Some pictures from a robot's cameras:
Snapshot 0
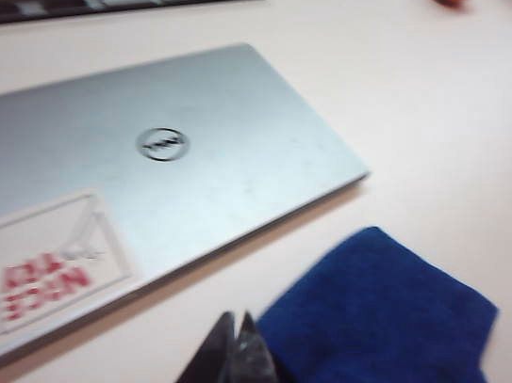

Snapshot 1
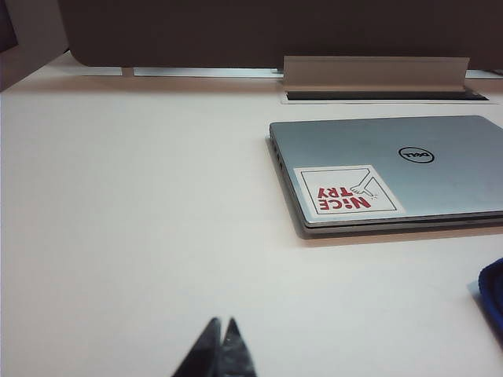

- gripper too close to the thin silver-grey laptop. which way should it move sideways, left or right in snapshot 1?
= left
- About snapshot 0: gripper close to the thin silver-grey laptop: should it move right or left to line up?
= left
